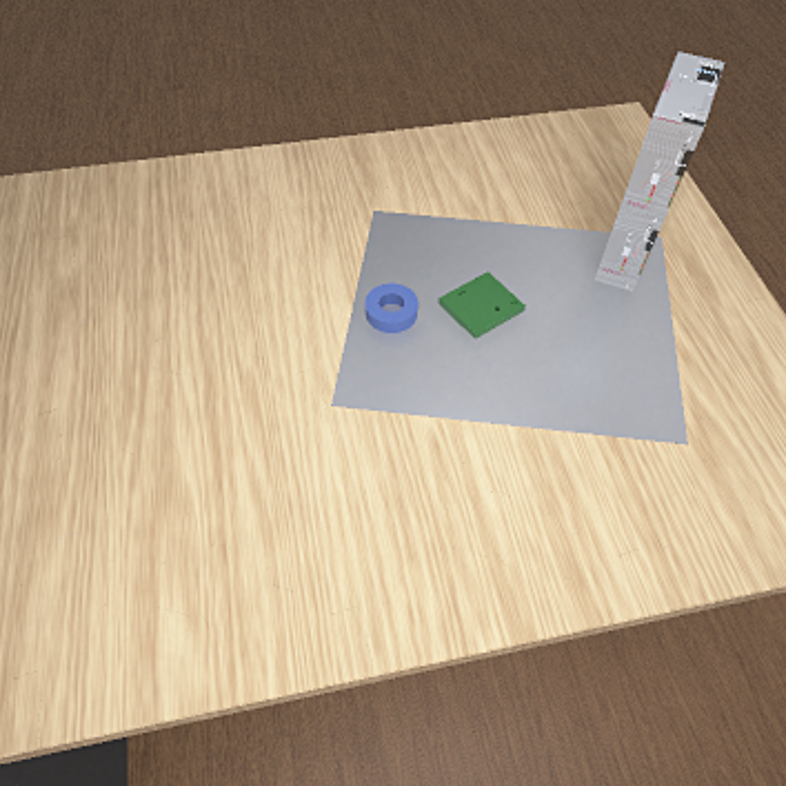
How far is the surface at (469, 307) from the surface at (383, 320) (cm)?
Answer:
about 12 cm
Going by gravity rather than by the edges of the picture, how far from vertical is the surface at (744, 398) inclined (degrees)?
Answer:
about 90°
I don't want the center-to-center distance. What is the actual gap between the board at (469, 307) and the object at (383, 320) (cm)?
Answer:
about 3 cm
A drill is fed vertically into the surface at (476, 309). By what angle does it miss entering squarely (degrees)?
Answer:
about 0°
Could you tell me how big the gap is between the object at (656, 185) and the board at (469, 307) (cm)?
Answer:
about 11 cm
